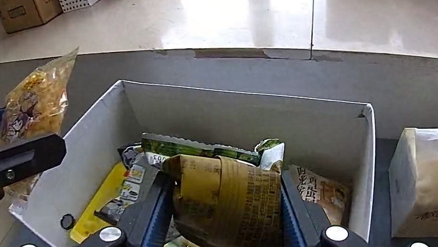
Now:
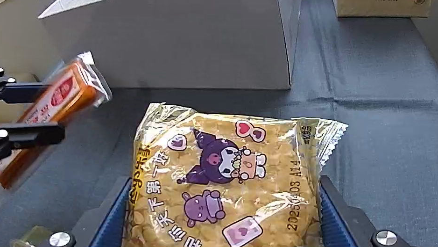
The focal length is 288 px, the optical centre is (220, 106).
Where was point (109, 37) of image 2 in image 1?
out of view
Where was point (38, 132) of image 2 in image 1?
moved
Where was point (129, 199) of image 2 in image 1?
on the gripper
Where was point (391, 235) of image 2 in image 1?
on the gripper
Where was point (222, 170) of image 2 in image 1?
out of view
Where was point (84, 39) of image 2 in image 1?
out of view
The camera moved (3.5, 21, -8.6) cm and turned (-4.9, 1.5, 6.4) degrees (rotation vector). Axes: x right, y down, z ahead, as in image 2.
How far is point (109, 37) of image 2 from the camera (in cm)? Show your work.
Same point in image 1: out of view, so can't triangulate
Depth ≈ 28.4 cm
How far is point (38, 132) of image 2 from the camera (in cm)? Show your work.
Same point in image 1: it moved, so can't triangulate
Depth ≈ 18.3 cm
